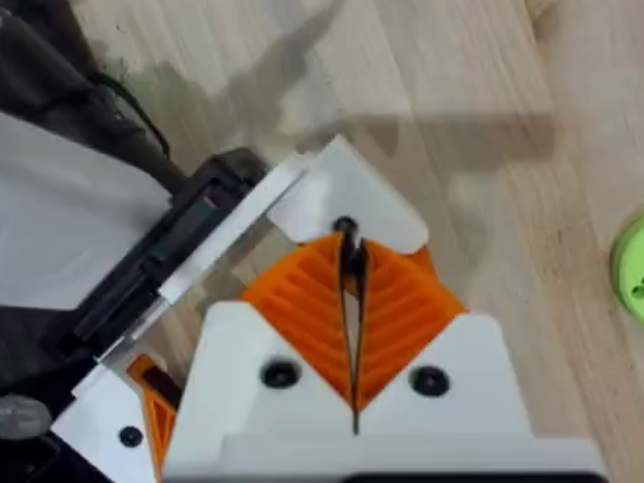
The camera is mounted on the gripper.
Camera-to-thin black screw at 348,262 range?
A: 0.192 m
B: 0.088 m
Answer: A: 0.192 m
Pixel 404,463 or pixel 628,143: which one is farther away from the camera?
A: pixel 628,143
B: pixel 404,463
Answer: A: pixel 628,143
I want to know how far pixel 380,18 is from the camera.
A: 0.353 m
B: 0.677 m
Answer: A: 0.353 m
